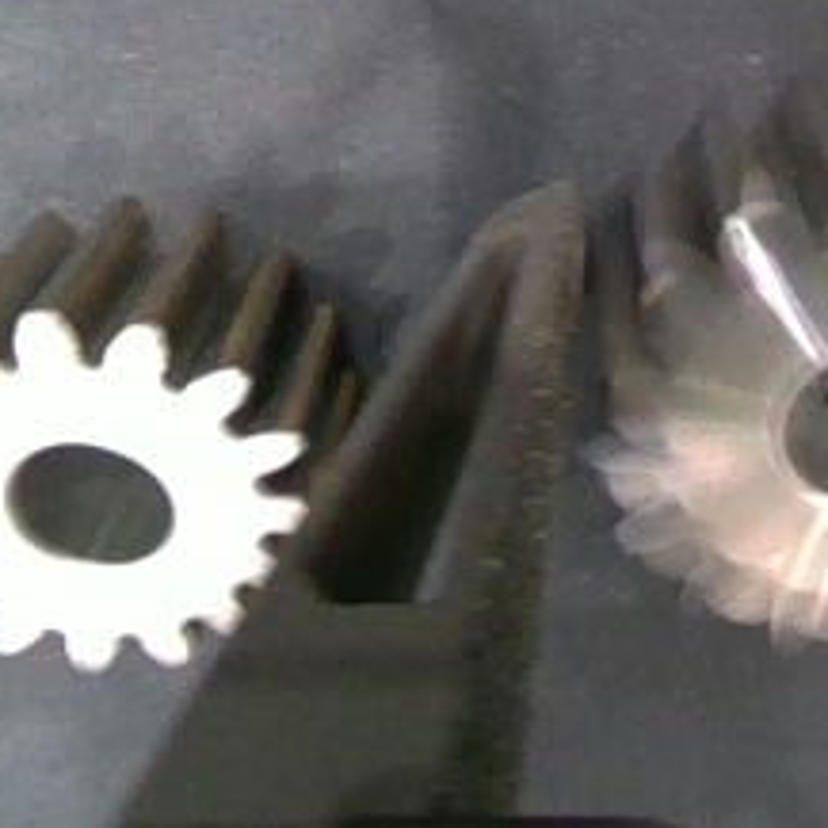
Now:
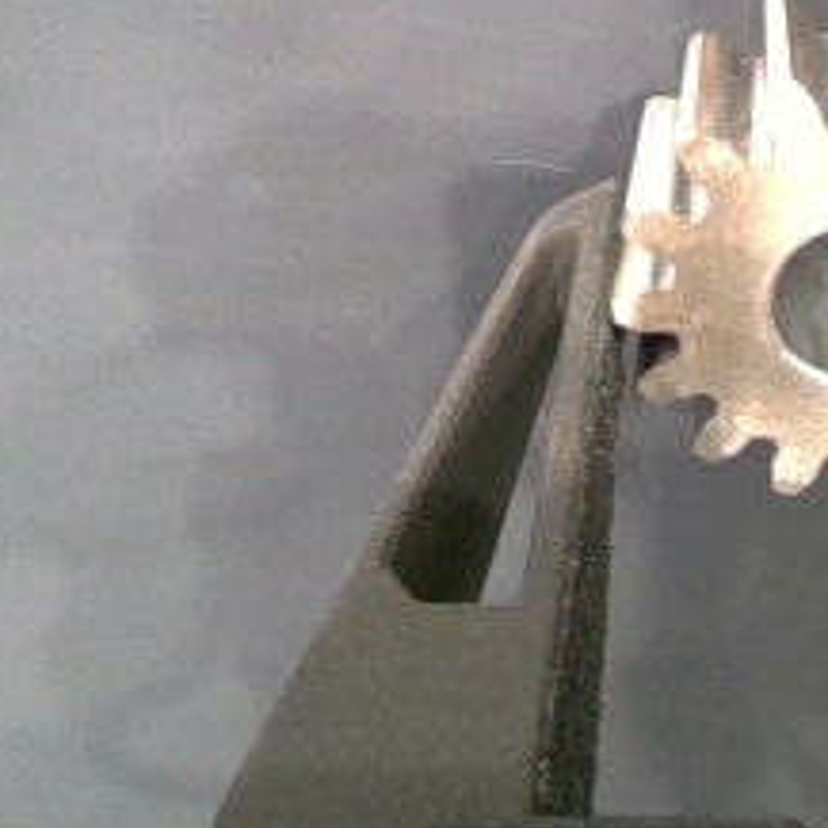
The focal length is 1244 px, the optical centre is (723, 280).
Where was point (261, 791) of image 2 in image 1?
on the gripper
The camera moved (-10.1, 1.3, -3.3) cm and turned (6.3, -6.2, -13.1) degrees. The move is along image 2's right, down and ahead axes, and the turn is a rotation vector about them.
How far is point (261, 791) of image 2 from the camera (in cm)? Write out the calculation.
In image 1: it moves with the camera, so can't triangulate
Estimated depth ≈ 6.5 cm
